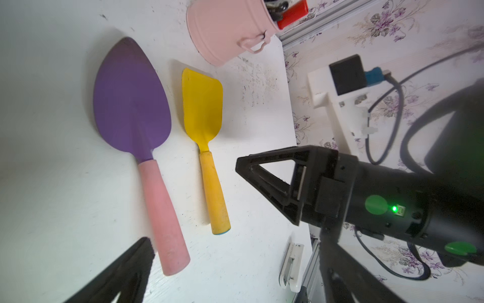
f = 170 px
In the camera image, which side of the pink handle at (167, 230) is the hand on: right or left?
right

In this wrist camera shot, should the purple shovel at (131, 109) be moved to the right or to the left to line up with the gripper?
right

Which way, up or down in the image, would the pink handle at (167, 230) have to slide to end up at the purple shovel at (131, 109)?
up

